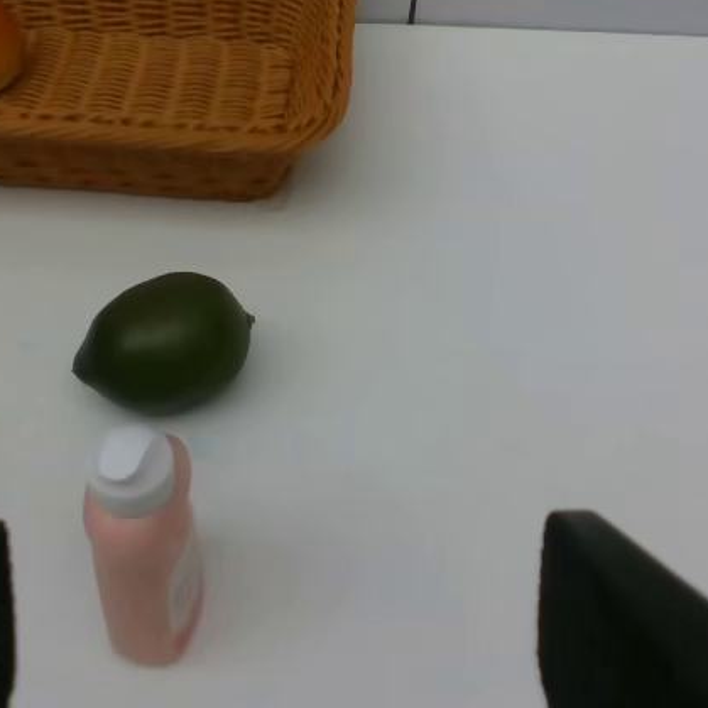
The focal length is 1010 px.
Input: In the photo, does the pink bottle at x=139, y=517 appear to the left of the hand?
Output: Yep
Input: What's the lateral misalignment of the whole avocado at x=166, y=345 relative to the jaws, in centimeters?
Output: 3.5 cm left
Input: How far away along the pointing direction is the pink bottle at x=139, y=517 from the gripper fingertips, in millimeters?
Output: Approximately 162 mm
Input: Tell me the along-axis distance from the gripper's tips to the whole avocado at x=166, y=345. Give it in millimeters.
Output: Approximately 284 mm
